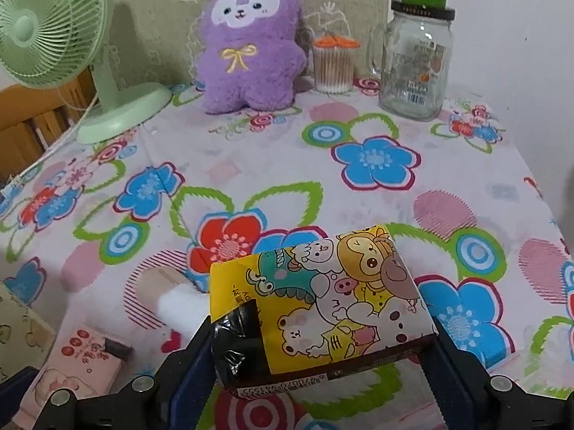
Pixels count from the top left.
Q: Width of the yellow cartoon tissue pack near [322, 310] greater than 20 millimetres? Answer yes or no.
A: Yes.
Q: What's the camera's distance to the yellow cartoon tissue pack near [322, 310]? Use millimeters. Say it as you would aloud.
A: One hundred millimetres.
